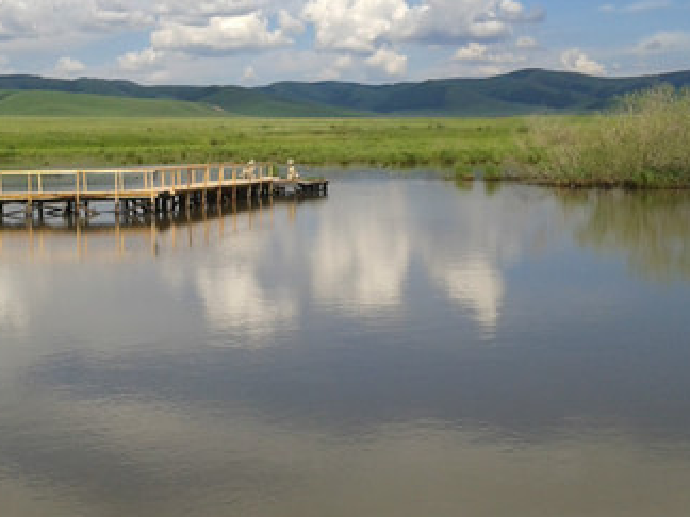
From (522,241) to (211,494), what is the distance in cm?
2228

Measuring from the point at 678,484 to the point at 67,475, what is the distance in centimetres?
647

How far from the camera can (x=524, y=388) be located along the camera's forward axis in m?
16.2

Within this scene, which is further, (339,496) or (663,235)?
(663,235)

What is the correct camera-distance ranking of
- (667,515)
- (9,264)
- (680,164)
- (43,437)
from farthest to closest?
1. (680,164)
2. (9,264)
3. (43,437)
4. (667,515)

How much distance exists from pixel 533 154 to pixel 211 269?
120 feet

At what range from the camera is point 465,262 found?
94.0 ft

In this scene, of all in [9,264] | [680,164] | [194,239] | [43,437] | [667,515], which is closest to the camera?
[667,515]

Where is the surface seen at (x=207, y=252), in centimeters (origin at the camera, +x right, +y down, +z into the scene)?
(-370, -17, 3093)

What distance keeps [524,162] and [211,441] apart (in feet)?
158

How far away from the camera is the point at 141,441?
13.5 metres

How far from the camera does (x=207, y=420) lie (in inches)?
567

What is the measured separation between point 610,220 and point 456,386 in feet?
77.9

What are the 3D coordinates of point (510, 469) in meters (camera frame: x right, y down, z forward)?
(1.79, 2.29, 12.73)

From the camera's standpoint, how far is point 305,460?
12902 mm

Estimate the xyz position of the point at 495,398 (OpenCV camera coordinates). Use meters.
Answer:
(1.99, 1.87, 15.57)

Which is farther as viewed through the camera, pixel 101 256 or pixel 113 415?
pixel 101 256

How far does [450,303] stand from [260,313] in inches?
152

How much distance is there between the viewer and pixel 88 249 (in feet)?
103

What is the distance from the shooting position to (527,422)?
1451 centimetres

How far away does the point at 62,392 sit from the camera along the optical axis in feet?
51.6

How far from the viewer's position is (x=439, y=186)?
2216 inches

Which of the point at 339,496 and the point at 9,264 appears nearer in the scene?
the point at 339,496
